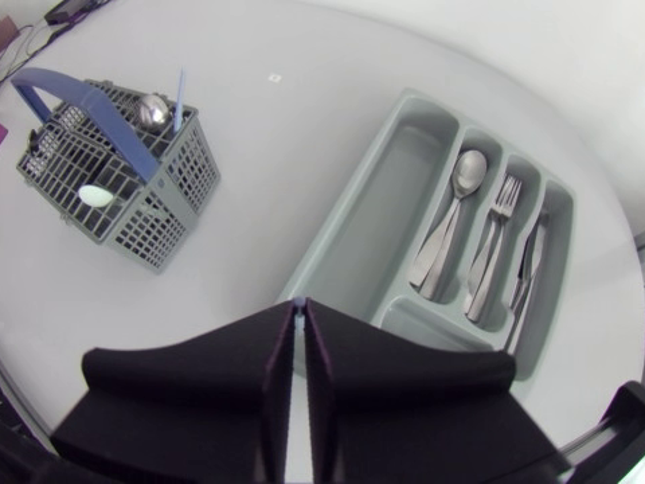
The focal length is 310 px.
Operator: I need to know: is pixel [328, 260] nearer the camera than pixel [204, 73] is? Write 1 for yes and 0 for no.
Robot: 1
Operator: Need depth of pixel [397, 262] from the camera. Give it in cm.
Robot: 29.7
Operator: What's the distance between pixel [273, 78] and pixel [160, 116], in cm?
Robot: 24.8
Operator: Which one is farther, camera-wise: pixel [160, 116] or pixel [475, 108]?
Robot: pixel [475, 108]
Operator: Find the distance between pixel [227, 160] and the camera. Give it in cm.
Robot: 36.2
